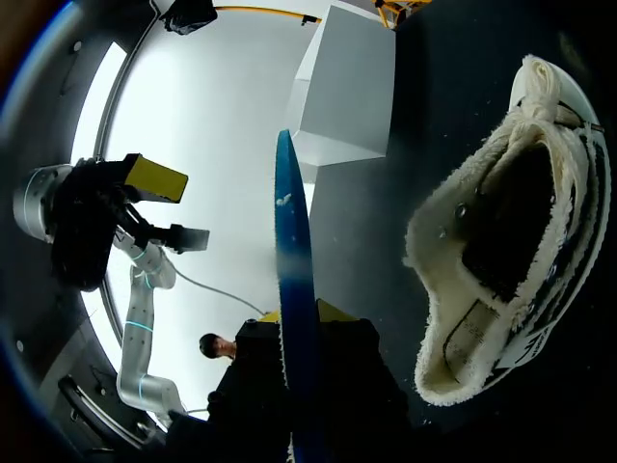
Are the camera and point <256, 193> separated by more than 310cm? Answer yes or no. No.
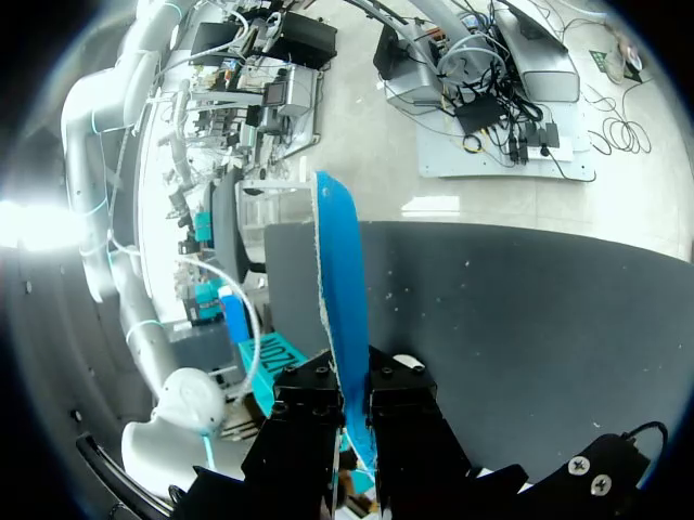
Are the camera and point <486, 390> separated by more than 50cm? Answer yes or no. No.
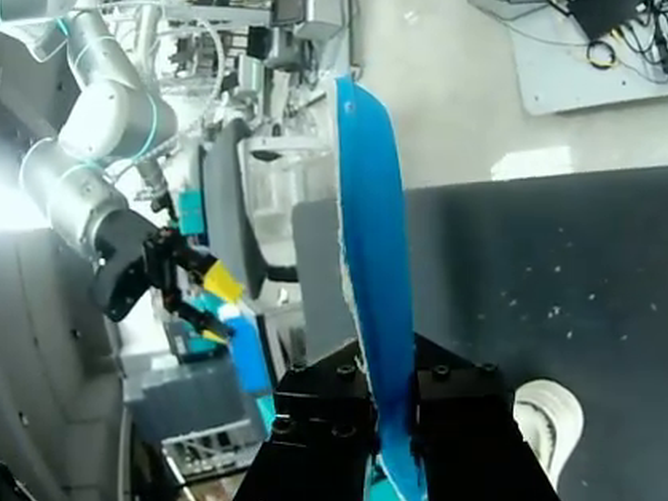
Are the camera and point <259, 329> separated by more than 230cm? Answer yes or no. No.
